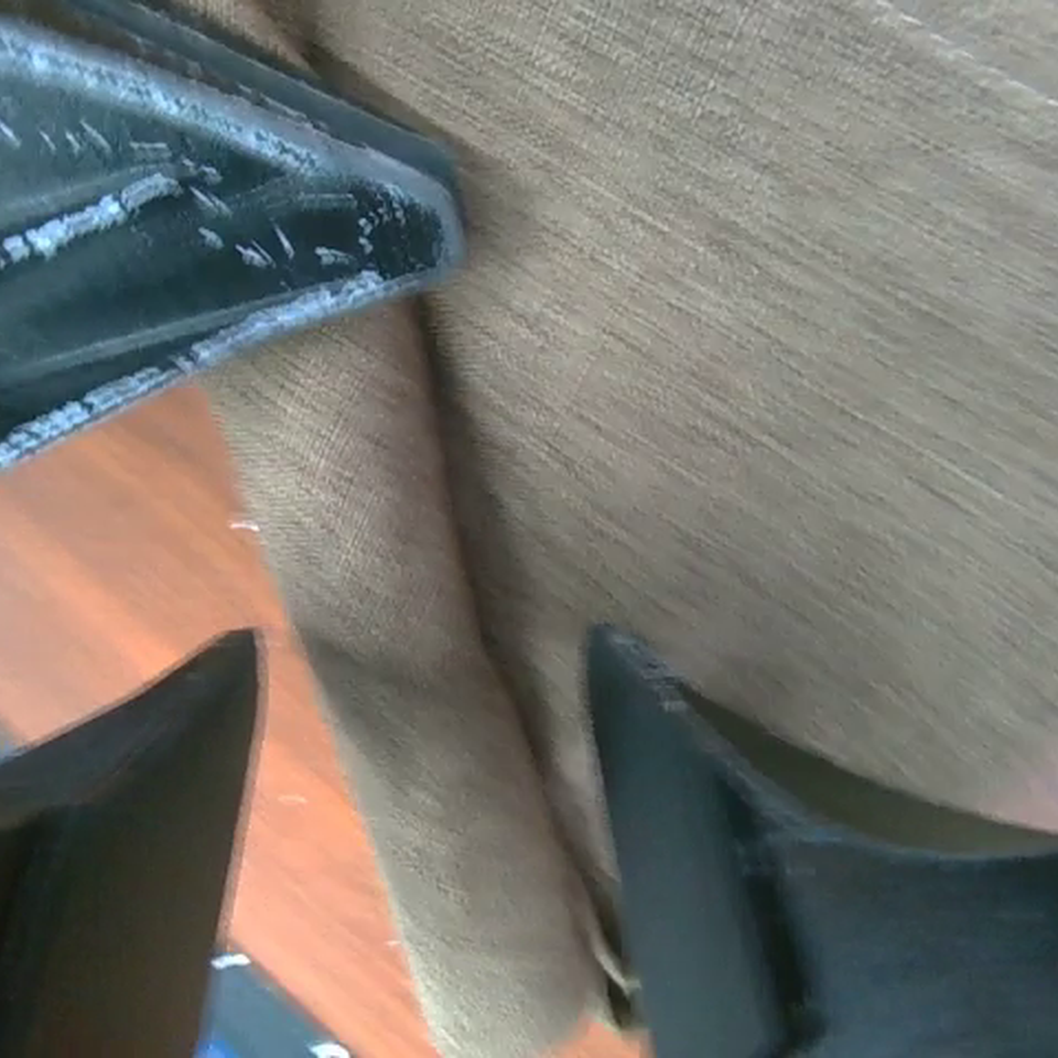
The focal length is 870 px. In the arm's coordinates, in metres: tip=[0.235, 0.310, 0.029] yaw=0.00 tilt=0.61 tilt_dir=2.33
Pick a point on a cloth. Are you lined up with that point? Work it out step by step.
Cloth: pixel (411, 728)
Spot straight below the gripper: (421, 644)
Gap right in the picture ≈ -0.001 m
Gap up in the picture ≈ -0.017 m
Picture right, in the arm's axes = (cos(yaw), sin(yaw)) = (cos(0.00), sin(0.00)) = (1.000, 0.000)
Picture up, in the arm's axes = (-sin(yaw), cos(yaw)) = (0.000, 1.000)
Move = gap right · picture right + gap up · picture up = -0.001 · (1.000, 0.000) + (-0.017) · (0.000, 1.000) = (-0.001, -0.017) m
New position = tip + move = (0.235, 0.310) + (-0.001, -0.017) = (0.234, 0.293) m
Distance to move = √((-0.001)² + (-0.017)²) = 0.017 m
Lined up (within 0.02 m)? 0.017 < 0.02, so yes
